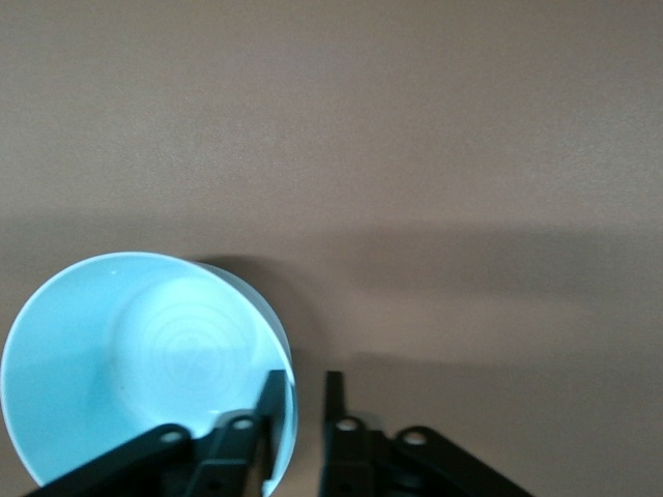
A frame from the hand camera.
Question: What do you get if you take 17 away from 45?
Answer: Taking 17 away from 45 leaves 28.

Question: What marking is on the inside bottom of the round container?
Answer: Faint concentric rings

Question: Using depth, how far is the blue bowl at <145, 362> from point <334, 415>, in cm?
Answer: 11.5

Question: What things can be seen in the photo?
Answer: A cup-like container, gripper fingers and a plain surface

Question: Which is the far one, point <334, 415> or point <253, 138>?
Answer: point <253, 138>

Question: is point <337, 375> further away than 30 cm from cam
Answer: no

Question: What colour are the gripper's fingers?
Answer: The gripper's fingers are black.

